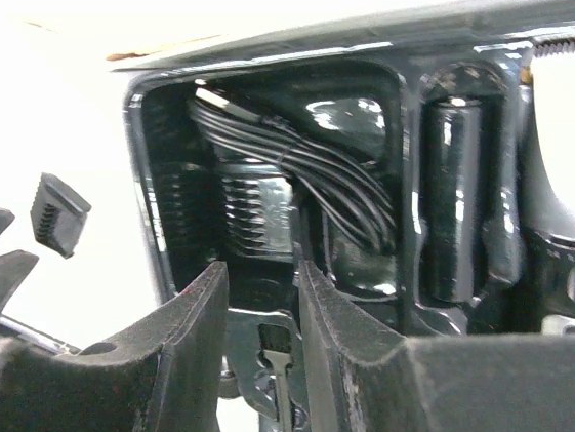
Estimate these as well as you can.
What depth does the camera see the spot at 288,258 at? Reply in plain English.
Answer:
It's about 16.3 cm away.
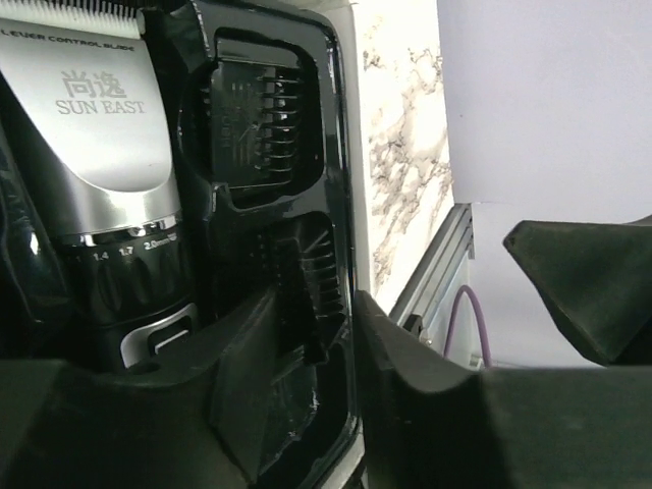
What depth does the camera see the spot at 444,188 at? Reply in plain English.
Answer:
It's about 47.1 cm away.
